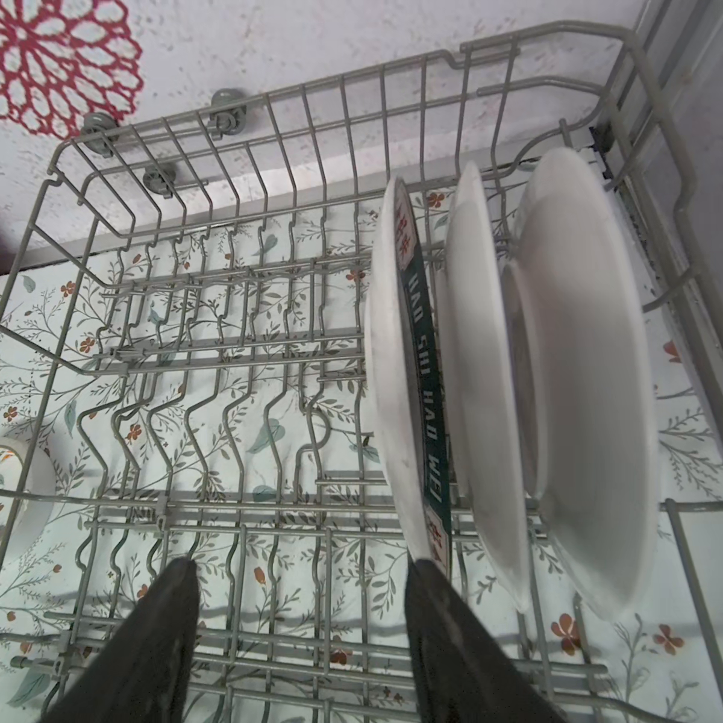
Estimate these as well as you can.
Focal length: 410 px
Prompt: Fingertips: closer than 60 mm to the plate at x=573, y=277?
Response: nope

